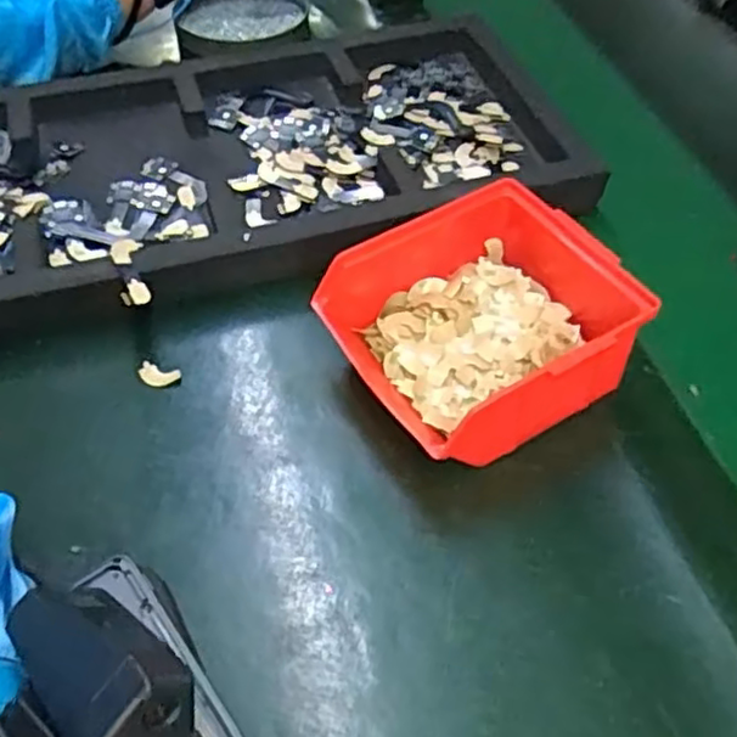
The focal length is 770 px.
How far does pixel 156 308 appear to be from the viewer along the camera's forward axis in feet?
1.44

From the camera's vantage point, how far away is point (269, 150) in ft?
1.78

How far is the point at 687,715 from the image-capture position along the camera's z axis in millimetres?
317

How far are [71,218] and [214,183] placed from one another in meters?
0.09

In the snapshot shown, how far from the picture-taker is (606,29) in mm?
866

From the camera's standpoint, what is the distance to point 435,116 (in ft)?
1.81

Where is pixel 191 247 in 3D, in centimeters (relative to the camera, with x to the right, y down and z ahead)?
(-10.5, -7.2, 45.7)

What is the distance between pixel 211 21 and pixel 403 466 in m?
0.47

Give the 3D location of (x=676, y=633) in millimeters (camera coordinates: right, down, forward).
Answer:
(135, 116, 338)

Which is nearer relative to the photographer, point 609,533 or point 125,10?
point 609,533

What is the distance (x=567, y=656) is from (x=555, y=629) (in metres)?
0.01

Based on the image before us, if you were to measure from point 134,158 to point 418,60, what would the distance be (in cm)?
23.4

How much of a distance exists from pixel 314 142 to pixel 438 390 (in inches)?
9.17

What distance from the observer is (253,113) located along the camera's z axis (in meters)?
0.58

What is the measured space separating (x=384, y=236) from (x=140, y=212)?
0.18 meters

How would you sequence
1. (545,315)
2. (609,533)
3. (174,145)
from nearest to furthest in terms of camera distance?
(609,533), (545,315), (174,145)

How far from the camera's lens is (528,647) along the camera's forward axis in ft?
1.10

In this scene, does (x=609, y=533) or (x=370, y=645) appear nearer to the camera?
(x=370, y=645)

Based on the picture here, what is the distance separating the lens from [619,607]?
0.35 meters

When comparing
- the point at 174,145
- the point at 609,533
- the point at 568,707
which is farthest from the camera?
the point at 174,145

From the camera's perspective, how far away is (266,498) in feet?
1.24

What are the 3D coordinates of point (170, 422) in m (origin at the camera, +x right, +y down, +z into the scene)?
(-0.105, 0.029, 0.410)

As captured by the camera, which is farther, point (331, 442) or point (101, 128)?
point (101, 128)
